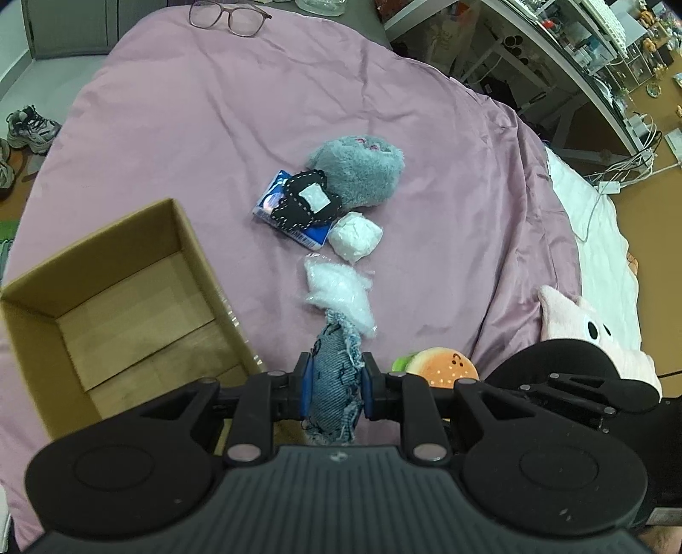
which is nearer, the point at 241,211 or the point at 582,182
the point at 241,211
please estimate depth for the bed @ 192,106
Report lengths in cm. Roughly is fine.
31 cm
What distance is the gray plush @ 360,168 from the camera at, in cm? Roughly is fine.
29 cm
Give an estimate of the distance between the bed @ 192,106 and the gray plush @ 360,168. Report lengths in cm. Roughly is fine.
22 cm
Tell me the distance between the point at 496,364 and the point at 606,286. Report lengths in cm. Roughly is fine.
60 cm
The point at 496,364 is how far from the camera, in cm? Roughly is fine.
36 cm
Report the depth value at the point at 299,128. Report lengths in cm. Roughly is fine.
35 cm
